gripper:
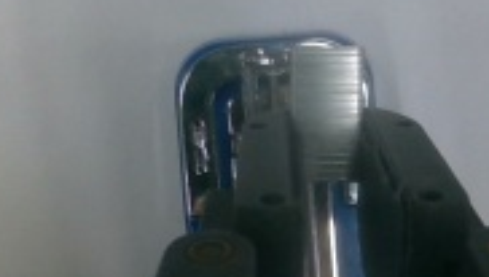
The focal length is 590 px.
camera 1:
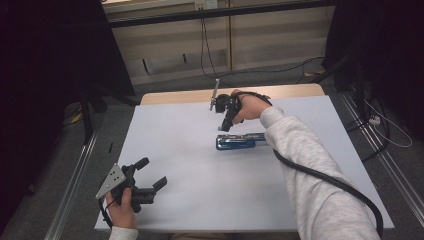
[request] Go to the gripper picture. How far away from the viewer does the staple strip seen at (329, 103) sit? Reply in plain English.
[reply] It's about 10.0 centimetres away.
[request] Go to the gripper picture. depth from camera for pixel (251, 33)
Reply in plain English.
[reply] About 17.6 centimetres.
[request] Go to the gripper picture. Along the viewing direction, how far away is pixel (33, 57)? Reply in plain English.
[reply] 18.0 centimetres, roughly.
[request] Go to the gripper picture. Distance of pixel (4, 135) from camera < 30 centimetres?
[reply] Yes
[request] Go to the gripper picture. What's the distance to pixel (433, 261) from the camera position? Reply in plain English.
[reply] Pixel (433, 261) sits about 7.4 centimetres away.
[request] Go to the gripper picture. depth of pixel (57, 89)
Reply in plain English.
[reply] Its depth is about 18.0 centimetres.
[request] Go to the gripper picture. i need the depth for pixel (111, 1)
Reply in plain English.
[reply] 17.8 centimetres or so.
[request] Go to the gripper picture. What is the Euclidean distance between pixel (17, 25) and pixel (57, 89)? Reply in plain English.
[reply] roughly 2.3 centimetres
